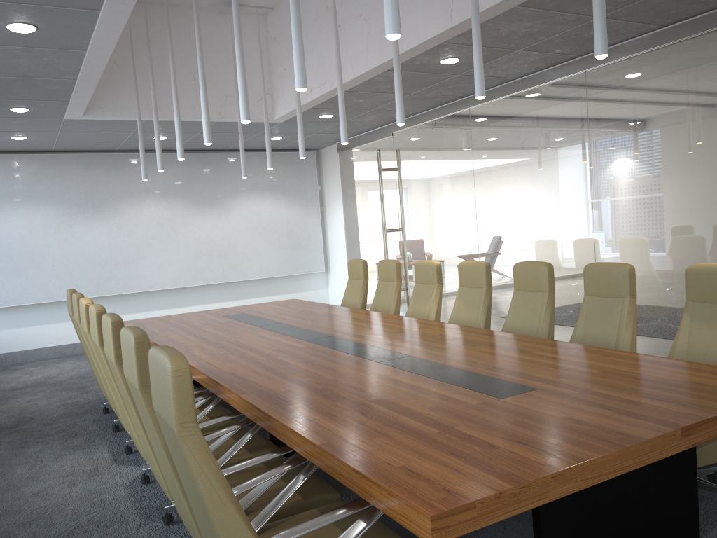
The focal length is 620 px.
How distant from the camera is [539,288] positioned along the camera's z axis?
5331 millimetres

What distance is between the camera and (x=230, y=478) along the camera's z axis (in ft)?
11.6

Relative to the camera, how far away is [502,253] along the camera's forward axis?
8.30m

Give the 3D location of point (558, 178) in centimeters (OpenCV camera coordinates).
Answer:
(236, -106, 733)

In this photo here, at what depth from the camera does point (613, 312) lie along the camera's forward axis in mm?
4651

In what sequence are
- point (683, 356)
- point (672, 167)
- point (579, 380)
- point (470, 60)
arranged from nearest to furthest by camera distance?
point (579, 380) → point (683, 356) → point (672, 167) → point (470, 60)

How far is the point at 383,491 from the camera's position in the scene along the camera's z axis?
2198 millimetres

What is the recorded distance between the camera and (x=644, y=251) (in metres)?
6.42

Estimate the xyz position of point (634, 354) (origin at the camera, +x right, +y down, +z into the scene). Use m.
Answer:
(1.72, 0.53, 3.87)

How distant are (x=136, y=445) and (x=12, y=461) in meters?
1.65

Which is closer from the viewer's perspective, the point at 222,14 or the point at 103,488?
the point at 103,488

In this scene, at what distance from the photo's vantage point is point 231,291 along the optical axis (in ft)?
39.8

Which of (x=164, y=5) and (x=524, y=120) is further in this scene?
(x=164, y=5)

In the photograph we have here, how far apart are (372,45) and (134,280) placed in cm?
665

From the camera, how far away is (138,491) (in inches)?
181

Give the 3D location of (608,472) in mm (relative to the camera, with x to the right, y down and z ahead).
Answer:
(940, 766, 2339)

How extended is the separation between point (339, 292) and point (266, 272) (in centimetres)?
156

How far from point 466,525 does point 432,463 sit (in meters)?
0.37

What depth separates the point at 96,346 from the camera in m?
4.41

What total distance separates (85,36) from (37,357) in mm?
7287

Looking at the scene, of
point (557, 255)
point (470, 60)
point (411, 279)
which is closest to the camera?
point (470, 60)

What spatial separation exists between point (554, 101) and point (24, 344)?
29.9ft

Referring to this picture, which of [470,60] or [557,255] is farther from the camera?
[557,255]
